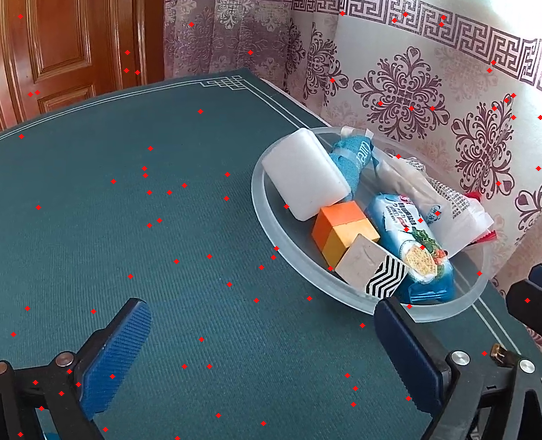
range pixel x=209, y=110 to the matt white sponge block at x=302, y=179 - 9 in.
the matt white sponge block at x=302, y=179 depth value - 8 in.
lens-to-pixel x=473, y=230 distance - 7 in.
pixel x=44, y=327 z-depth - 5 in.
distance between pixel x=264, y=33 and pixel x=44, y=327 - 22 in.
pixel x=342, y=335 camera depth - 6 in.
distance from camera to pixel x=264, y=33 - 18 in.
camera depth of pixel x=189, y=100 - 15 in.
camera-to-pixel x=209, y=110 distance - 14 in.
